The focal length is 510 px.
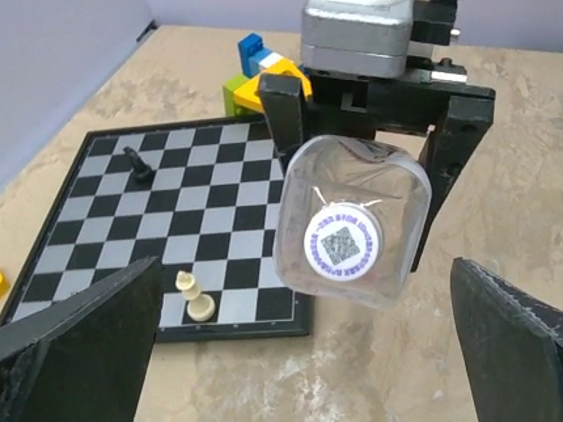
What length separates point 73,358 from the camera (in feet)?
0.34

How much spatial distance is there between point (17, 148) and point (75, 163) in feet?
0.43

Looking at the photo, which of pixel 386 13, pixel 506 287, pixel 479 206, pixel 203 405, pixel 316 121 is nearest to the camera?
pixel 506 287

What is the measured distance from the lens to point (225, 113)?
2.293 ft

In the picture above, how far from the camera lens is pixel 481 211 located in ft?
1.75

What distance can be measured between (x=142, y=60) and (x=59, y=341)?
0.84 m

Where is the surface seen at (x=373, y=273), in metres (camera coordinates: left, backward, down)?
(-0.043, -0.237, 0.029)

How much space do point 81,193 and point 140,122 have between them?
0.16 meters

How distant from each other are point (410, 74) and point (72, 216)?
0.49 metres

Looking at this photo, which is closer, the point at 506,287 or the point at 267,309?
the point at 506,287

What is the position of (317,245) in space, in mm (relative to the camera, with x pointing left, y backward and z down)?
(-14, -200, 13)

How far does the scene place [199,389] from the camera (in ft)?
1.54

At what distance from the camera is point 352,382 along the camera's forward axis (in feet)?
1.46

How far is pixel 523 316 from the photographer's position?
0.314 feet

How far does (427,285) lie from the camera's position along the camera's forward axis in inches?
19.27

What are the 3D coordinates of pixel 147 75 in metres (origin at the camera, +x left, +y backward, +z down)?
(0.213, -0.829, -0.217)

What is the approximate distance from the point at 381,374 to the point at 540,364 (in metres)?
0.38

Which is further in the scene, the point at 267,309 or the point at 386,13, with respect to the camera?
the point at 267,309

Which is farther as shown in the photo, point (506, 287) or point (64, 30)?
point (64, 30)

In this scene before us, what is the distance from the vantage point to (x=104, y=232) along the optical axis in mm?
591

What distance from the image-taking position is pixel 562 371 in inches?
3.00

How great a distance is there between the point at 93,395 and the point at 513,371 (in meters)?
0.09

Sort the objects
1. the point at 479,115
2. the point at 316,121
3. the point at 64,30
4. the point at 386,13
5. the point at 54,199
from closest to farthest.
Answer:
the point at 386,13, the point at 479,115, the point at 316,121, the point at 54,199, the point at 64,30
